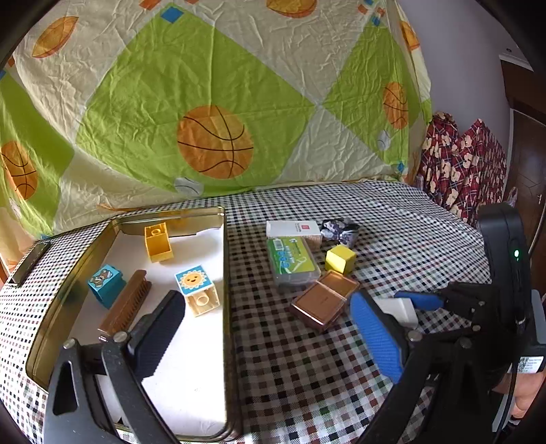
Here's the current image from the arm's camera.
**Question:** Which one's further back, the white charger at 399,309 or the green case at 293,261?
**Answer:** The green case

**Question:** Which one's further back, the yellow brick at 158,240 or the blue bear block at 106,285?
**Answer:** The yellow brick

**Question:** Which one's further back, pixel 418,247 or the brown comb at 126,302?
**Answer:** Pixel 418,247

**Question:** Which one's further back, the yellow cube at 340,260 or the white box at 293,230?
**Answer:** The white box

**Question:** Which one's further back, the gold tin tray at 225,260 or the crumpled dark wrapper at 341,230?
**Answer:** The crumpled dark wrapper

**Question:** Which one's further back, the sun block at 198,290 or pixel 359,218?
**Answer:** Pixel 359,218

**Question:** distance from camera to the copper case at 324,301? Answer in cm.
**Answer:** 19.2 centimeters

